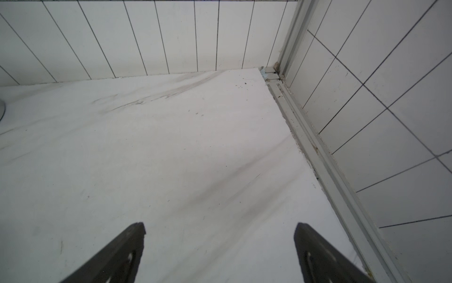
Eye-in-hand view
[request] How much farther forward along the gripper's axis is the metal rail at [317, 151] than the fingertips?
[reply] 20.8 centimeters
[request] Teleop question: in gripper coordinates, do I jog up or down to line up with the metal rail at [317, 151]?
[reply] Down
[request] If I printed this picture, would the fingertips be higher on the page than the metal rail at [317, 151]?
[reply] No
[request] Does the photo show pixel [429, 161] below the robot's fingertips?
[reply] No
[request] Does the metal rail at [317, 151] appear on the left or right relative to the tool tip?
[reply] Right
